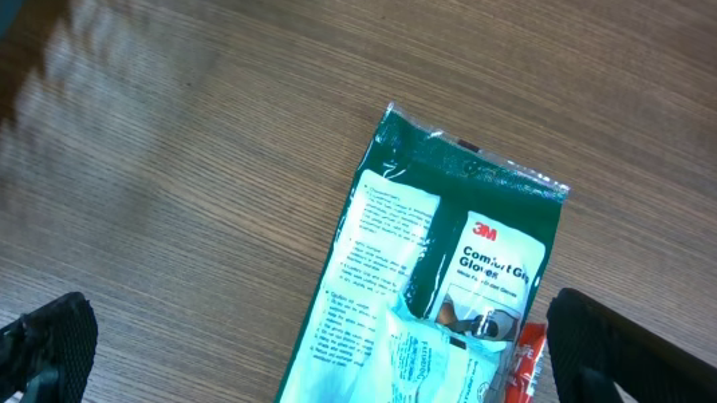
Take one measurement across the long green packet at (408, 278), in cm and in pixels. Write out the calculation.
Physical size: about 12.6 cm
Edge pixels: (330, 251), (524, 319)
Size in pixels = sqrt((524 - 330)^2 + (319 - 251)^2) = 206 px
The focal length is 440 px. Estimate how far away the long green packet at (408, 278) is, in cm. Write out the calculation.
Depth = focal length * physical size / size in pixels = 440 * 12.6 / 206 = 26.9 cm
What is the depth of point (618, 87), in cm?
31.2
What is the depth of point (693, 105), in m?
0.316
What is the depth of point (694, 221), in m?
0.300
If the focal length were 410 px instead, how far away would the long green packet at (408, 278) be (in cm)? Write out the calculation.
Depth = focal length * physical size / size in pixels = 410 * 12.6 / 206 = 25.1 cm
